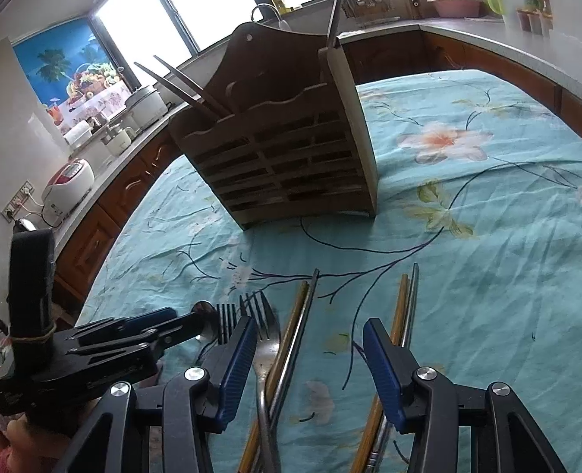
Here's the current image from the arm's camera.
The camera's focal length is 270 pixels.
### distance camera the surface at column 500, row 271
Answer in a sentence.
I'd say 13.2cm.

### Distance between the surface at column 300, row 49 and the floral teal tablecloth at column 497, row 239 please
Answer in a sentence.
That's roughly 21.0cm.

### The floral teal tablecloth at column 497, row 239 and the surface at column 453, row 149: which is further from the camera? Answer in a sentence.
The surface at column 453, row 149 is deeper.

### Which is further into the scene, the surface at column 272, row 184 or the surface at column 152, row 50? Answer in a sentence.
The surface at column 152, row 50 is further.

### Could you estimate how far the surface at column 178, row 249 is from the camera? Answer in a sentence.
I'd estimate 30.9cm.

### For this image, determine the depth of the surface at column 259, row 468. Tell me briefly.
Estimated at 11.3cm.

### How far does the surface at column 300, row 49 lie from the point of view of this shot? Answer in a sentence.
That's 18.0cm.

